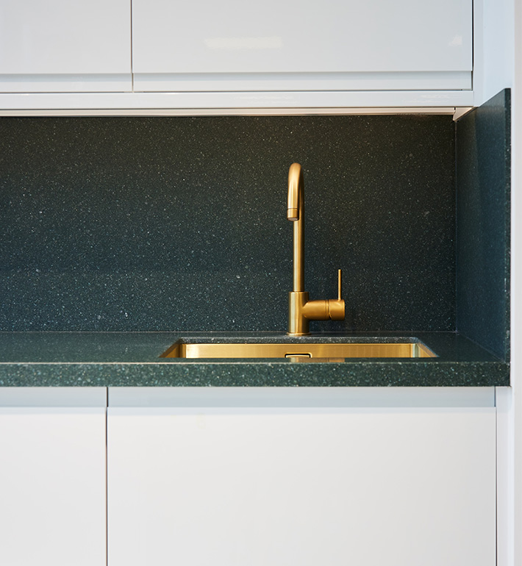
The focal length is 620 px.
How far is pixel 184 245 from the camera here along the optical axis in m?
1.64

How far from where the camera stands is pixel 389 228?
5.30ft

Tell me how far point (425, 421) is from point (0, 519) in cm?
80

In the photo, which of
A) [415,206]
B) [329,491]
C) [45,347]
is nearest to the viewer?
[329,491]

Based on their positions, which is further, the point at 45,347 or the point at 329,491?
the point at 45,347

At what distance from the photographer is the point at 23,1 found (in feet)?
4.30

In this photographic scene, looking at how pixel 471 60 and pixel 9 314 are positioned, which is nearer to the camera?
pixel 471 60

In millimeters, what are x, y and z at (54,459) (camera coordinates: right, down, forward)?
(-380, 324, 1143)

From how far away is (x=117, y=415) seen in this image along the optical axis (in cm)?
113

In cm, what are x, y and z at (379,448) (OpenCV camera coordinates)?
(21, 30, 112)

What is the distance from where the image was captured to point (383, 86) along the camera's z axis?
4.30 feet

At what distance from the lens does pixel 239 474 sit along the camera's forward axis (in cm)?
113

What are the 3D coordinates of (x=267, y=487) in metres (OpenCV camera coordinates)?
(0.01, 0.37, 1.13)

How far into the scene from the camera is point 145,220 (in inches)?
64.5

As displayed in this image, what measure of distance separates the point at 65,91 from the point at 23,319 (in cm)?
64

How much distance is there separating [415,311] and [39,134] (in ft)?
3.57

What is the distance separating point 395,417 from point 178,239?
0.78 metres

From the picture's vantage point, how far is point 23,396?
115 cm

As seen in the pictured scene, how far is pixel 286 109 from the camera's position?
4.51 feet

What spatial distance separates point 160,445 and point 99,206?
75 cm

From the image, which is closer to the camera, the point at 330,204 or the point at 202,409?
the point at 202,409

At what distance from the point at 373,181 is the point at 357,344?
425 mm

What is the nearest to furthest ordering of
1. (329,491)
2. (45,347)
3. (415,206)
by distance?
1. (329,491)
2. (45,347)
3. (415,206)
